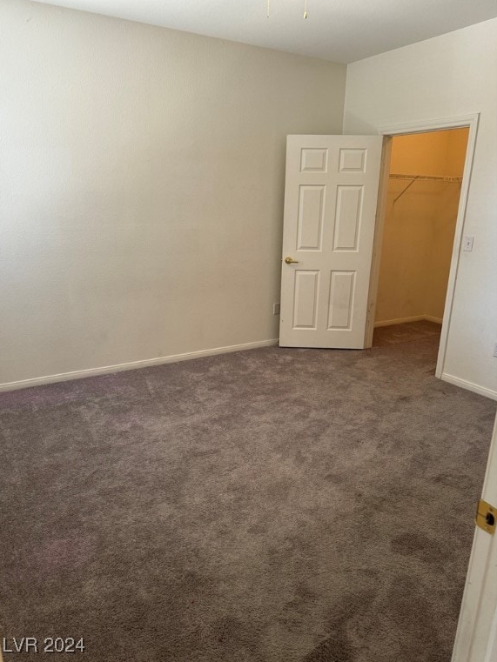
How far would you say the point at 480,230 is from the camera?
11.1 feet

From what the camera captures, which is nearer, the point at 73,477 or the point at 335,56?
the point at 73,477

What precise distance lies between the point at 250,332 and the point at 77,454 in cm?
216

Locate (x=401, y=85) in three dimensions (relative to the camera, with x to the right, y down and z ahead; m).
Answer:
(1.27, -2.03, 3.82)

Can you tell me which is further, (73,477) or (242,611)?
(73,477)

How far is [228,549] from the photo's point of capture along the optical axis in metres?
1.94

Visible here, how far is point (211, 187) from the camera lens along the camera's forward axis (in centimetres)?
385

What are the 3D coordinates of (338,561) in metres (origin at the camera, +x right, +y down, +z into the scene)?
(0.37, 0.94, 1.89)

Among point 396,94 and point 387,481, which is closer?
point 387,481

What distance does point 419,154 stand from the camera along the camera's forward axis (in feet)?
16.6

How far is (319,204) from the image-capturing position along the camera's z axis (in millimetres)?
4125

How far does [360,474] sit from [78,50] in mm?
3254

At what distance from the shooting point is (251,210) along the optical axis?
4104 millimetres

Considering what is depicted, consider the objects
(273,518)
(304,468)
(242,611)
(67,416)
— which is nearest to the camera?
(242,611)

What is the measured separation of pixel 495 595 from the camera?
2.51 ft

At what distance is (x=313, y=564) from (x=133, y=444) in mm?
1302

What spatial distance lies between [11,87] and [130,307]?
1.68m

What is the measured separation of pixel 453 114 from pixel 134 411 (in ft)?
10.4

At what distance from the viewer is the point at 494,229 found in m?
3.29

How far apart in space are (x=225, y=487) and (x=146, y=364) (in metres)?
1.84

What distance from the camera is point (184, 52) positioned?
3.49 m

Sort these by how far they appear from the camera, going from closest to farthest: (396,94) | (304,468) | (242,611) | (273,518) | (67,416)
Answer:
(242,611), (273,518), (304,468), (67,416), (396,94)

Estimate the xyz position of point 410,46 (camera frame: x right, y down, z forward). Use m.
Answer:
(1.29, -2.26, 3.67)
